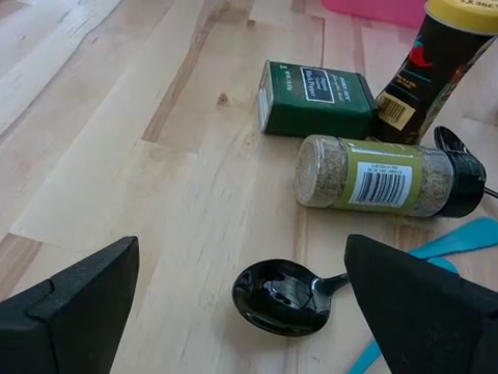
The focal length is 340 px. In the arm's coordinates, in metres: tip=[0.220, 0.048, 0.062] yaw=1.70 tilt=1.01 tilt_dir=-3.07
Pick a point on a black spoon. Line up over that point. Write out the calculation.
Black spoon: at (282, 299)
Going straight down, the gripper lands at: (218, 322)
Offset right in the picture: about 0.028 m
Offset up in the picture: about 0.004 m
Picture right, in the arm's axes = (cos(yaw), sin(yaw)) = (cos(1.70), sin(1.70)) = (-0.129, 0.992)
Picture up, in the arm's axes = (-sin(yaw), cos(yaw)) = (-0.992, -0.129)
Move = offset right * picture right + offset up * picture up = 0.028 * (-0.129, 0.992) + 0.004 * (-0.992, -0.129) = (-0.008, 0.027) m
Goal = tip + move = (0.220, 0.048) + (-0.008, 0.027) = (0.212, 0.075) m
Distance to move = sqrt((-0.008)^2 + 0.027^2) = 0.028 m
Already lined up (within 0.02 m)? 0.028 >= 0.02, so no
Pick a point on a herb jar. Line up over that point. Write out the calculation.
Herb jar: at (376, 180)
Going straight down, the gripper lands at: (218, 322)
Offset right in the picture: about 0.089 m
Offset up in the picture: about 0.071 m
Picture right, in the arm's axes = (cos(yaw), sin(yaw)) = (cos(1.70), sin(1.70)) = (-0.129, 0.992)
Picture up, in the arm's axes = (-sin(yaw), cos(yaw)) = (-0.992, -0.129)
Move = offset right * picture right + offset up * picture up = 0.089 * (-0.129, 0.992) + 0.071 * (-0.992, -0.129) = (-0.082, 0.079) m
Goal = tip + move = (0.220, 0.048) + (-0.082, 0.079) = (0.138, 0.127) m
Distance to move = sqrt((-0.082)^2 + 0.079^2) = 0.114 m
Already lined up (within 0.02 m)? 0.114 >= 0.02, so no
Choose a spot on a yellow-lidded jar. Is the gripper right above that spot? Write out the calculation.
Yellow-lidded jar: at (443, 62)
Going straight down, the gripper lands at: (218, 322)
Offset right in the picture: about 0.136 m
Offset up in the picture: about 0.140 m
Picture right, in the arm's axes = (cos(yaw), sin(yaw)) = (cos(1.70), sin(1.70)) = (-0.129, 0.992)
Picture up, in the arm's axes = (-sin(yaw), cos(yaw)) = (-0.992, -0.129)
Move = offset right * picture right + offset up * picture up = 0.136 * (-0.129, 0.992) + 0.140 * (-0.992, -0.129) = (-0.156, 0.117) m
Goal = tip + move = (0.220, 0.048) + (-0.156, 0.117) = (0.064, 0.165) m
Distance to move = sqrt((-0.156)^2 + 0.117^2) = 0.195 m
Lined up (within 0.02 m)? 0.195 >= 0.02, so no
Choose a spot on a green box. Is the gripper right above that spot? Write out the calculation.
Green box: at (313, 96)
Going straight down, the gripper lands at: (218, 322)
Offset right in the picture: about 0.069 m
Offset up in the picture: about 0.154 m
Picture right, in the arm's axes = (cos(yaw), sin(yaw)) = (cos(1.70), sin(1.70)) = (-0.129, 0.992)
Picture up, in the arm's axes = (-sin(yaw), cos(yaw)) = (-0.992, -0.129)
Move = offset right * picture right + offset up * picture up = 0.069 * (-0.129, 0.992) + 0.154 * (-0.992, -0.129) = (-0.162, 0.049) m
Goal = tip + move = (0.220, 0.048) + (-0.162, 0.049) = (0.058, 0.097) m
Distance to move = sqrt((-0.162)^2 + 0.049^2) = 0.169 m
Lined up (within 0.02 m)? 0.169 >= 0.02, so no
